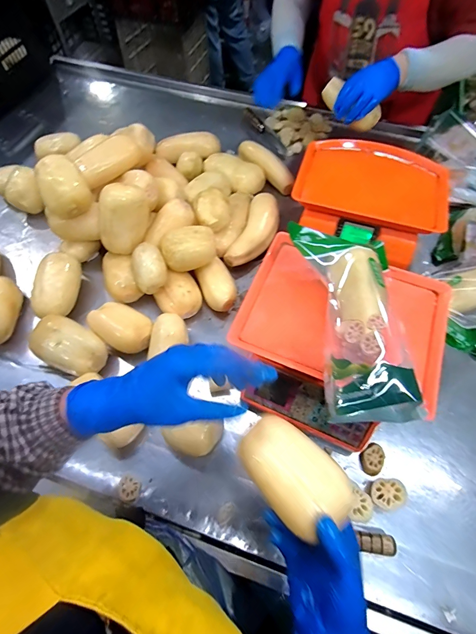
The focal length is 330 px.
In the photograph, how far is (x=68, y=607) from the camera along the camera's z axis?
187mm

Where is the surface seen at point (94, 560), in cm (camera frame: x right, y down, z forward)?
(-9.5, 16.2, 21.9)

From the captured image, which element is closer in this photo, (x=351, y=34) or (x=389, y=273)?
(x=389, y=273)

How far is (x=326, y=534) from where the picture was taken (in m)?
0.283

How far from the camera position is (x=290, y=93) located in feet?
2.422

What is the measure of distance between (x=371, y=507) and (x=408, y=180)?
1.965 feet

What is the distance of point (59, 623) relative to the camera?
181mm

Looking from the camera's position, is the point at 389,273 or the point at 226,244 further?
the point at 226,244

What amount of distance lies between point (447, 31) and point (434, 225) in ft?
1.595

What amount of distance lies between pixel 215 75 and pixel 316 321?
7.360ft

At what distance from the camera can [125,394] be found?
307mm

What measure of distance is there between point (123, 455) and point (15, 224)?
1.940 feet

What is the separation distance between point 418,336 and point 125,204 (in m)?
0.515

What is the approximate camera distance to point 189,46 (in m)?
1.711

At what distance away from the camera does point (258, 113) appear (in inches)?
35.80

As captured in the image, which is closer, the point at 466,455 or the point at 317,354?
the point at 317,354

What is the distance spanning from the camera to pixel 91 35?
2146 millimetres

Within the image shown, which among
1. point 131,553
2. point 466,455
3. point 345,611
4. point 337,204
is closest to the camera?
point 131,553

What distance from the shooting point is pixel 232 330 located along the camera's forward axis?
19.30 inches

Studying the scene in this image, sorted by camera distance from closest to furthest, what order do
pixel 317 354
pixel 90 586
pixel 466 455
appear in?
pixel 90 586, pixel 317 354, pixel 466 455

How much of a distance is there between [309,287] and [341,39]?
2.278 ft

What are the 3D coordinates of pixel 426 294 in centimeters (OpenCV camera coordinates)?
(30.2, -3.6, 52.8)

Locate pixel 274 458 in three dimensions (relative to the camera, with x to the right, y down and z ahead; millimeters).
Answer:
(36, 140, 325)
